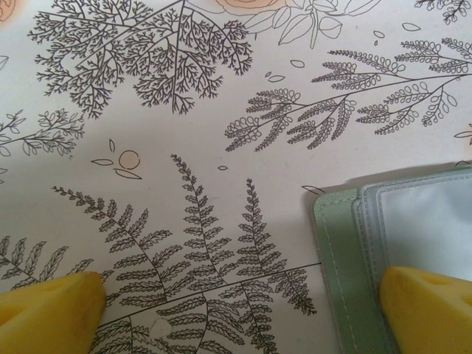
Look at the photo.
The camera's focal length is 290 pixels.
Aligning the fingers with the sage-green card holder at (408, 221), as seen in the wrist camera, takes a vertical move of 0.015 m up.
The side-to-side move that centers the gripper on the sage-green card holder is 0.057 m right.
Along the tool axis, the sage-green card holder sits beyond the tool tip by 0.012 m.
